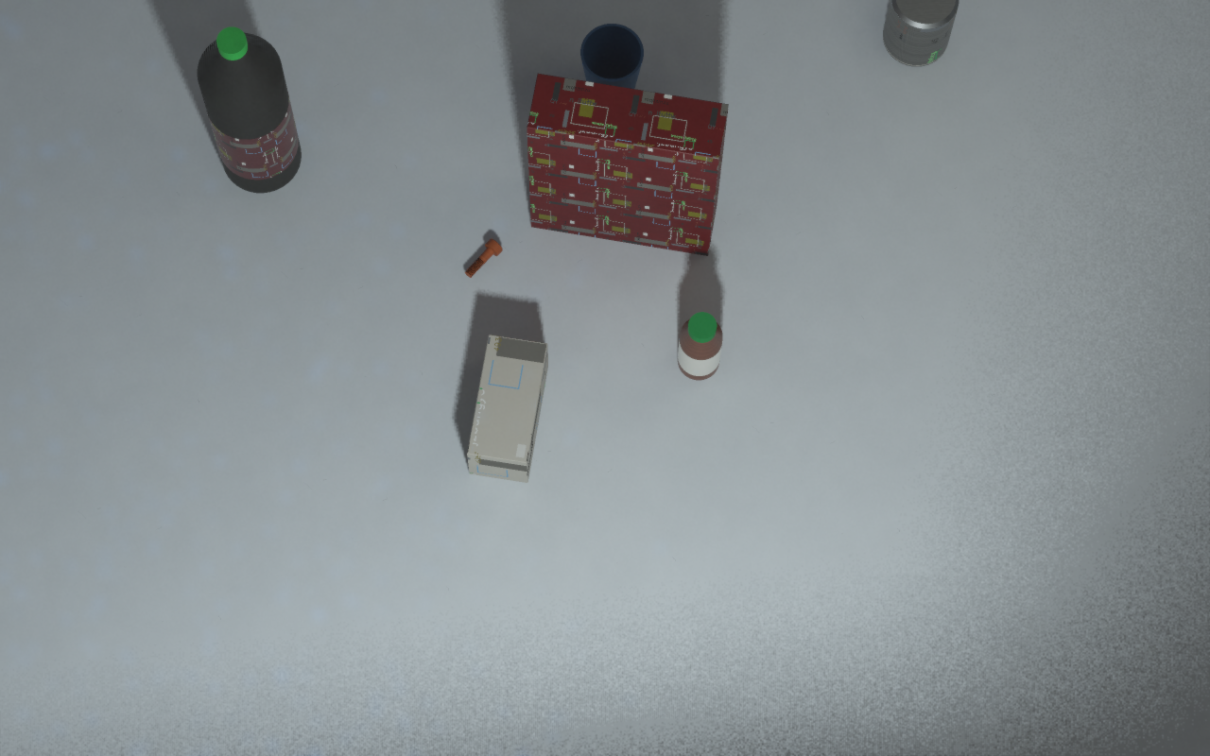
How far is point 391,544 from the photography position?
3271mm

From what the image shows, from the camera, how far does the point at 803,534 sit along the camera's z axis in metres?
3.278

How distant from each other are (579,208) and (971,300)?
441 mm

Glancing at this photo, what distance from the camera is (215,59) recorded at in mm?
3142

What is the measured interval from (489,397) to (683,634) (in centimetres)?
32.3

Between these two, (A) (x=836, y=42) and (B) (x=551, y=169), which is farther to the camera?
(A) (x=836, y=42)

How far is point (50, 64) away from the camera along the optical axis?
135.38 inches

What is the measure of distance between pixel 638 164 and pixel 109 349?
2.060ft

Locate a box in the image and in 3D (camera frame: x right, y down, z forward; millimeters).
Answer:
(625, 163), at (21, -220, 3160)

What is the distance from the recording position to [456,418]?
10.876ft

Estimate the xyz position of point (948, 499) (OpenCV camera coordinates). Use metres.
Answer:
(0.367, 0.130, 3.291)

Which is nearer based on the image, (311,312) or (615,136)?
(615,136)

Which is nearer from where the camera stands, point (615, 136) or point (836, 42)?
point (615, 136)

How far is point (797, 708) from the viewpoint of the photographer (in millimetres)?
3220

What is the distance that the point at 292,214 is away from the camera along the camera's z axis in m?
3.386

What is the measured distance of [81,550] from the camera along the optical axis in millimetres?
3267

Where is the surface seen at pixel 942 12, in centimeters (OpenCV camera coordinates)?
(36.7, -39.7, 334.6)

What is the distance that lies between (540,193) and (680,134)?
0.748ft
